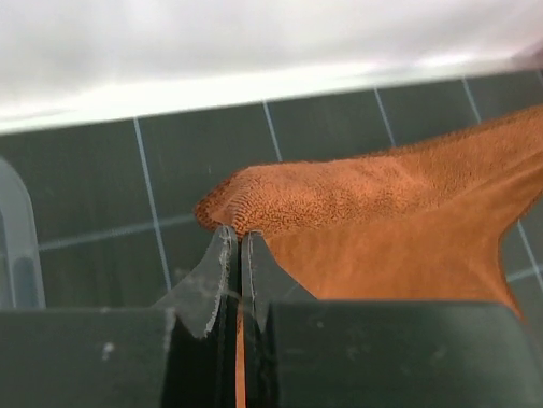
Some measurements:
[request] Pixel <194, 259> is how far from the camera? (Unit: cm)
[reply] approximately 29.5 cm
[request] camera to pixel <6, 8> distance pls
(Unit: cm)
[reply] approximately 19.4 cm
[request] Range to pixel <536, 78>? (Unit: cm)
[reply] approximately 45.3 cm
[request] So how far away from us is pixel <366, 153> in this picture? (Unit: cm)
[reply] approximately 36.1 cm
[request] Based on this photo, what's the distance between pixel <536, 78> and pixel <200, 197>? (Unit: cm)
[reply] approximately 38.4 cm
[request] Between pixel <128, 136> and pixel <258, 277>, which is at greater depth?
[reply] pixel <128, 136>
[request] Checking: how far is pixel <200, 197> from my camera right now? (Unit: cm)
[reply] approximately 30.7 cm
